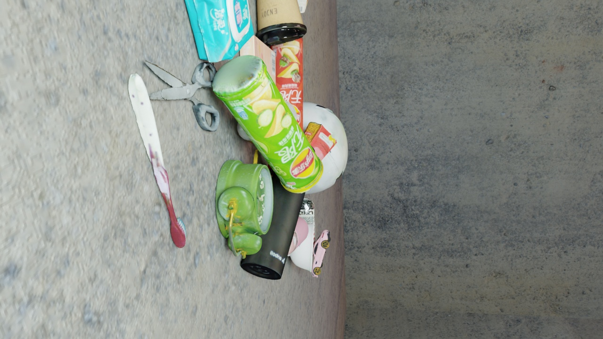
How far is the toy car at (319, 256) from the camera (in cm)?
107.7
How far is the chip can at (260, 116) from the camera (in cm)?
59.2
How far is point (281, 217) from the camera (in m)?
0.702
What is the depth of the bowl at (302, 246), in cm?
102.7
